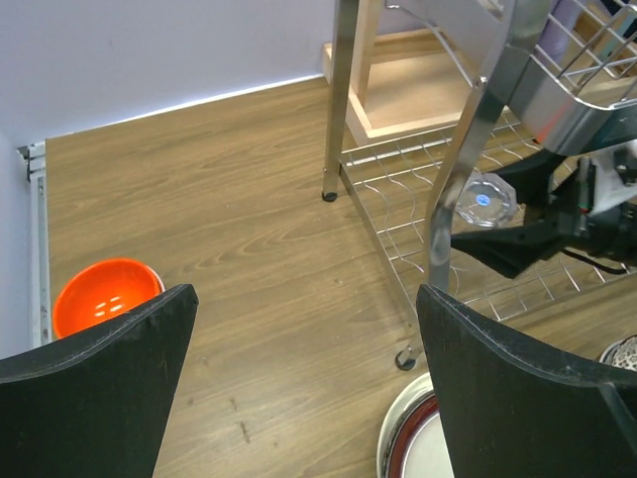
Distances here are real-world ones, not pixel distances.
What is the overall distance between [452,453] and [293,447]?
364 mm

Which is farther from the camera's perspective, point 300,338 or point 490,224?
point 300,338

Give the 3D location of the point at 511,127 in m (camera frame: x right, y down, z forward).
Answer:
(0.335, -0.193, 0.681)

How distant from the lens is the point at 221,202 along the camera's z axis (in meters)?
0.59

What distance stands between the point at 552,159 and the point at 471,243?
110 millimetres

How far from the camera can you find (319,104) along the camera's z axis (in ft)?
2.31

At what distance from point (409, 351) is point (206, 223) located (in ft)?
1.08

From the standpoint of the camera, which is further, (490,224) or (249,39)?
(249,39)

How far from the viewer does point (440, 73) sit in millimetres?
743

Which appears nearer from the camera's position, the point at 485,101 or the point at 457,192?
the point at 485,101

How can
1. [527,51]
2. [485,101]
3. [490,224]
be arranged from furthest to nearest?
[490,224] > [485,101] > [527,51]

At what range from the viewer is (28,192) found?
0.62 meters

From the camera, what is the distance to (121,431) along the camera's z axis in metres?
0.10

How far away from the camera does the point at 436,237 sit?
0.30m

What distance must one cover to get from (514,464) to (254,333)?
438 millimetres

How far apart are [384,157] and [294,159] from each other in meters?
0.14

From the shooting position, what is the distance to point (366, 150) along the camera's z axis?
0.56 metres

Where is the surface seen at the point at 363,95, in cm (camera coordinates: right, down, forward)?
(7.4, -23.4, 64.5)

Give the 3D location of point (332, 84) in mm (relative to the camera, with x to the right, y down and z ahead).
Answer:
(15, -161, 412)

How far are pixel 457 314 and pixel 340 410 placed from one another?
38.2cm

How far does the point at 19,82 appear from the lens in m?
0.58

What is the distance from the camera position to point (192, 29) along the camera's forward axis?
60.3 cm

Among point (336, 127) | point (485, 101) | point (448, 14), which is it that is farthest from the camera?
point (336, 127)
